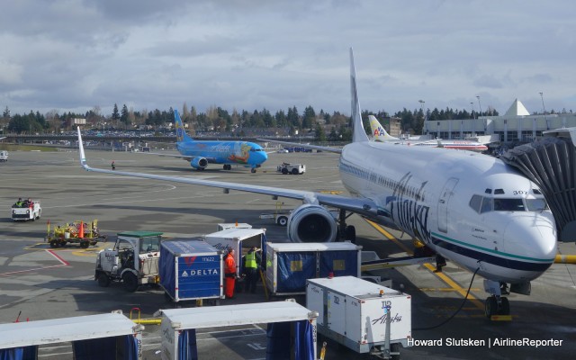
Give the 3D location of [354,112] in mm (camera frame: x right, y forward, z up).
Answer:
(4804, 48438, 4935)

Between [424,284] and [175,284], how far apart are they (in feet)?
30.4

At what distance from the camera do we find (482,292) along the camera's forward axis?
23.0 m

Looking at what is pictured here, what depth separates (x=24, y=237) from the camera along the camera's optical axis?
3425cm

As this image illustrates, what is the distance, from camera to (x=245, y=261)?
77.0 feet

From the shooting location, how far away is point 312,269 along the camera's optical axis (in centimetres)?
2145

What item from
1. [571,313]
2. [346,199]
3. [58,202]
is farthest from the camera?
[58,202]

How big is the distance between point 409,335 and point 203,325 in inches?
212

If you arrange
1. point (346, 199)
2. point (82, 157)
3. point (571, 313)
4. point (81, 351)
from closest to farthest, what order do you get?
point (81, 351), point (571, 313), point (346, 199), point (82, 157)

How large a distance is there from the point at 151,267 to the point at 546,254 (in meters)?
13.1

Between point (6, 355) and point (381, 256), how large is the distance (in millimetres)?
20577

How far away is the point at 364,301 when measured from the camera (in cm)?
1502

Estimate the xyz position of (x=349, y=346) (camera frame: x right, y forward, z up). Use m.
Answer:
(1.43, 15.50, -3.88)

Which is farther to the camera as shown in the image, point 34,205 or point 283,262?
point 34,205

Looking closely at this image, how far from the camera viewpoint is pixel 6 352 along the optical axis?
37.3ft

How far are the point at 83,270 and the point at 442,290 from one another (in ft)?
45.5

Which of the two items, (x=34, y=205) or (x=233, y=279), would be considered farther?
(x=34, y=205)

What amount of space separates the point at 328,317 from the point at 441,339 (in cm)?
317

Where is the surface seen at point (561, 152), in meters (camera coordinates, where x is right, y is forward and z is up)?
(8.36, 20.42, 0.84)

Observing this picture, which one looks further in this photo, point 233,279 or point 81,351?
point 233,279

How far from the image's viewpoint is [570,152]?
2042cm

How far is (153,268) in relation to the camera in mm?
23219

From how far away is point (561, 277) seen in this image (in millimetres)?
25672
